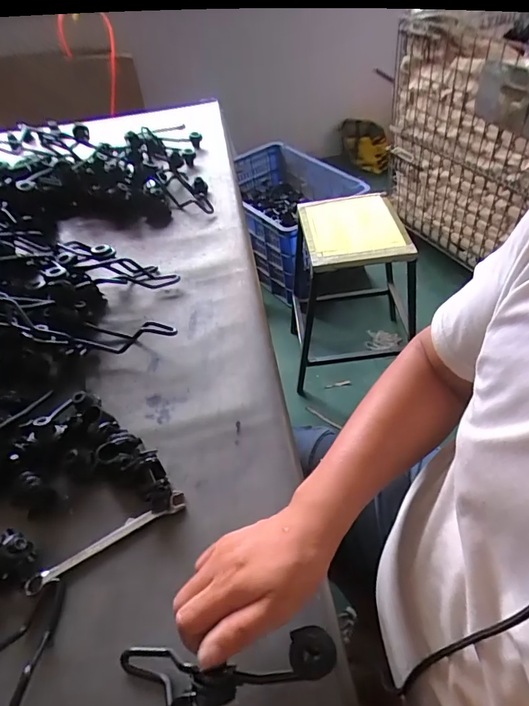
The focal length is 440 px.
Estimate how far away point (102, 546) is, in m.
0.458
